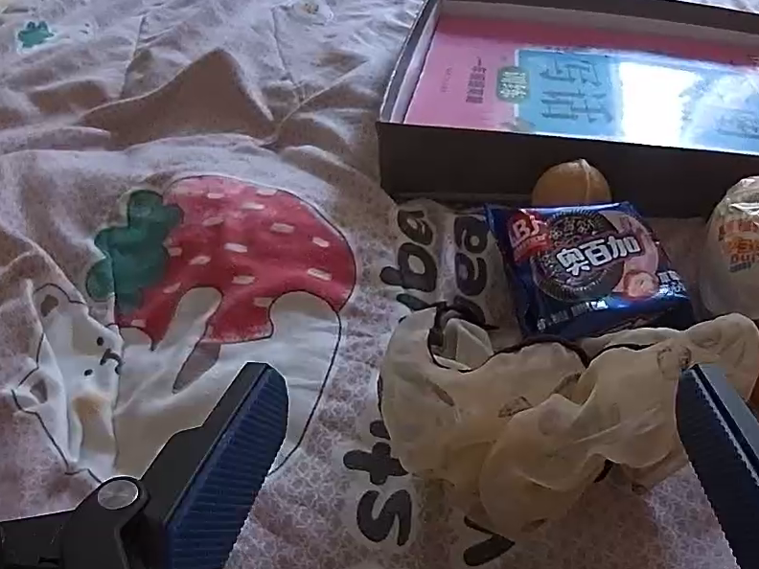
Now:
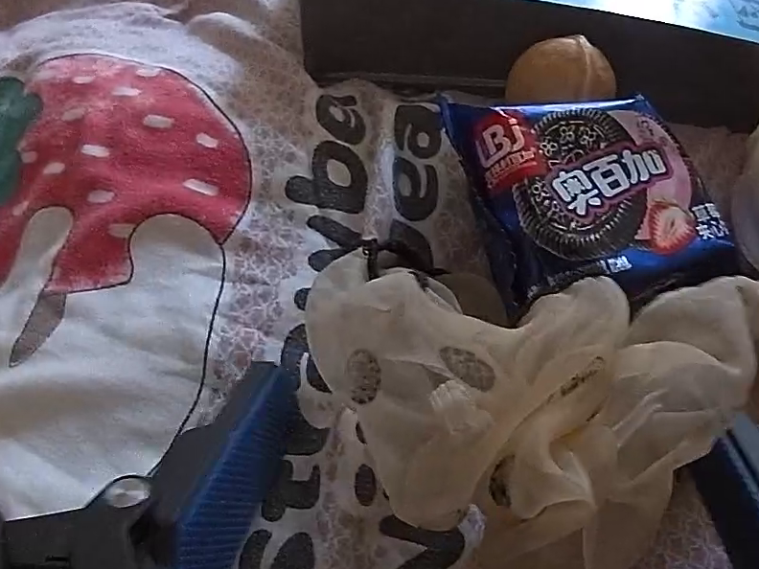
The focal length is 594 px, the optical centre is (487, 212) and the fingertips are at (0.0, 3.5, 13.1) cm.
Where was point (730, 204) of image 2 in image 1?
[698, 267]
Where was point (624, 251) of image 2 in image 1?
[604, 298]
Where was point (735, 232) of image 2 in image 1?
[698, 285]
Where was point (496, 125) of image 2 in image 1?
[521, 219]
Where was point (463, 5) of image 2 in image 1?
[498, 142]
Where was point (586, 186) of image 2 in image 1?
[580, 258]
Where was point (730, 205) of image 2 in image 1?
[698, 267]
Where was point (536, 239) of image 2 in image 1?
[543, 289]
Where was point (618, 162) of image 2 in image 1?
[604, 244]
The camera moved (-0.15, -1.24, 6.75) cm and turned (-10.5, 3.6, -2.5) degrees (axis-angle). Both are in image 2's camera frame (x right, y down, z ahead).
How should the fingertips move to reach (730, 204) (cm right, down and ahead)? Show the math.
Same point in image 1: (698, 267)
Lens distortion: small
Corrected for the turn = (698, 267) rotated by (10.5, -3.6, 2.5) degrees = (656, 166)
Parallax in x = 656 − 730 = -74 px
Pixels from centre = 656 − 487 = 169 px
Depth = (focal length × move right − pixels from centre × move ahead) ÷ parallax = (594 × (-0.15) − 169 × 6.75) ÷ (-74) = (-89.1 − 1140.75) ÷ (-74) = -1229.85 ÷ (-74) = 16.6 cm
Right of the camera ≈ 7.2 cm
Down from the camera ≈ -0.2 cm
From the fingertips = (right, down, depth) − fingertips = (7.2, -0.2, 16.6) − (0.0, 3.5, 13.1) = (7.2, -3.7, 3.5) cm
Would the fingertips close on that exact spot? no
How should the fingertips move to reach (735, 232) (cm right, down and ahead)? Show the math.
Same point in image 1: (698, 285)
Lens distortion: noticeable, but triangulation still works here
Corrected for the turn = (698, 285) rotated by (10.5, -3.6, 2.5) degrees = (655, 183)
Parallax in x = 655 − 735 = -80 px
Pixels from centre = 655 − 487 = 168 px
Depth = (focal length × move right − pixels from centre × move ahead) ÷ parallax = (594 × (-0.15) − 168 × 6.75) ÷ (-80) = (-89.1 − 1134) ÷ (-80) = -1223.1 ÷ (-80) = 15.3 cm
Right of the camera ≈ 6.8 cm
Down from the camera ≈ 0.5 cm
From the fingertips = (right, down, depth) − fingertips = (6.8, 0.5, 15.3) − (0.0, 3.5, 13.1) = (6.8, -3.0, 2.2) cm
Would the fingertips close on that exact spot? no
